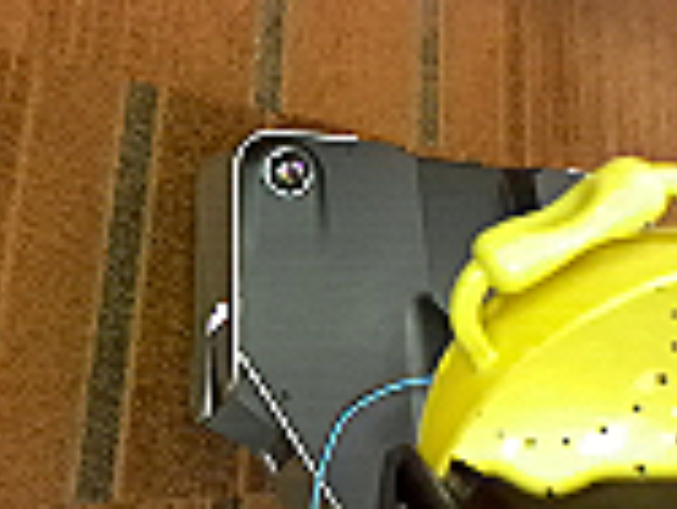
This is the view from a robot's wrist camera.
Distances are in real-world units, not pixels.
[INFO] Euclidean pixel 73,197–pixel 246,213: 363mm
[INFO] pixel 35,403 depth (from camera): 668mm
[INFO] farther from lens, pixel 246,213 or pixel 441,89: Pixel 441,89
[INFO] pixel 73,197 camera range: 717mm
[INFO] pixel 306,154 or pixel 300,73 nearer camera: Pixel 306,154
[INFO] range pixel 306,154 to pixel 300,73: 412mm
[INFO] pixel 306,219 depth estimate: 532mm
